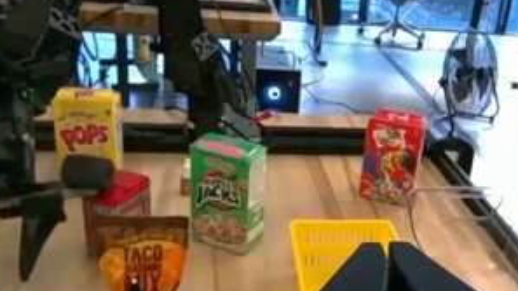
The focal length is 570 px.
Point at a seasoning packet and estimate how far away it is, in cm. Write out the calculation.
Position in the image: (143, 241)
Edge pixels: (100, 263), (184, 263)
Size in pixels = 184 - 100 = 84 px
Physical size ≈ 7.0 cm
Depth = focal length × physical size / size in pixels = 570 × 7.0 / 84 = 47.5 cm
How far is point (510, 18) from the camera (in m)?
4.679
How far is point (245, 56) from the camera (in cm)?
180.8
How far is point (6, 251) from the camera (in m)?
0.595
